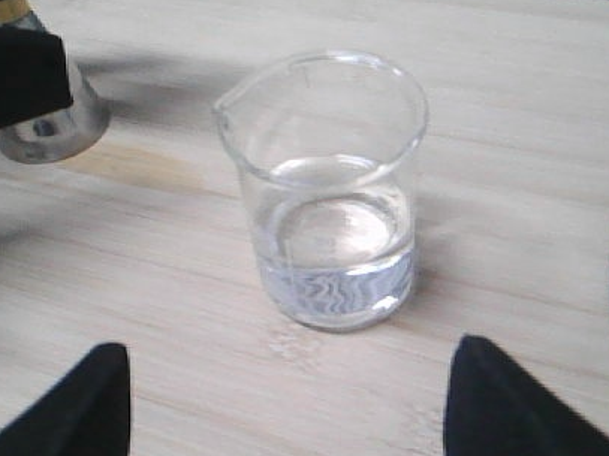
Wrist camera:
Please tell me the depth of the point at 291,33 as seen from the camera. Roughly is fine. Reply in plain English. Estimated at 30 centimeters.
For the point at 292,420 and the point at 404,159, whose distance to the camera is larger? Reply in plain English. Probably the point at 292,420.
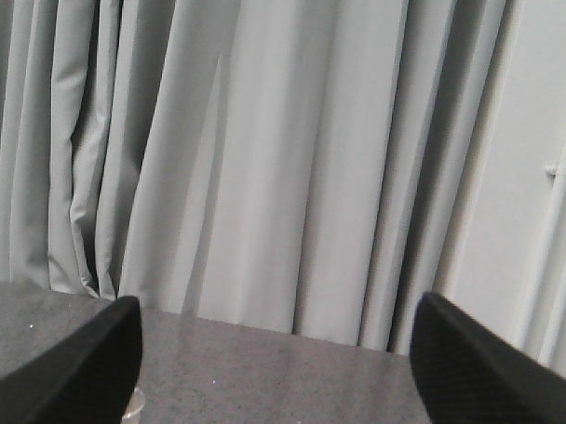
Please tell me the depth of the point at 560,85 as seen from the camera. Roughly is fine. Reply in plain English. Estimated at 70 centimeters.
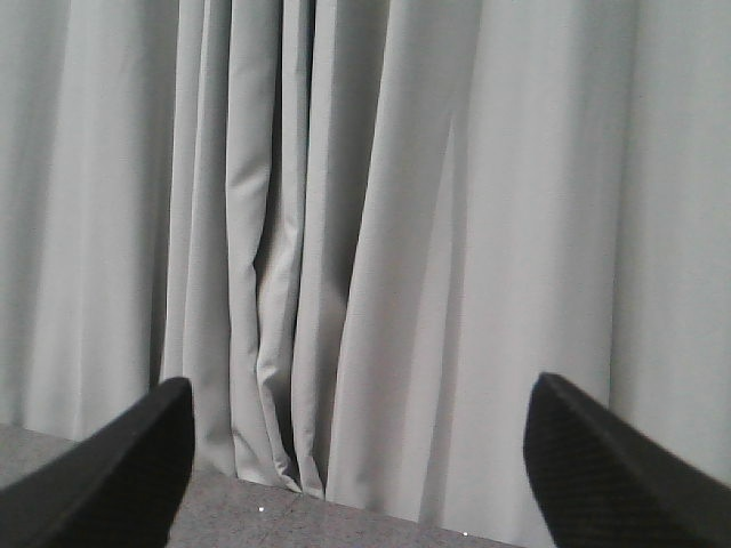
Please tell me the depth of the point at 32,461 as seen from the camera. Roughly is fine. Reply in plain English. Estimated at 65 centimeters.
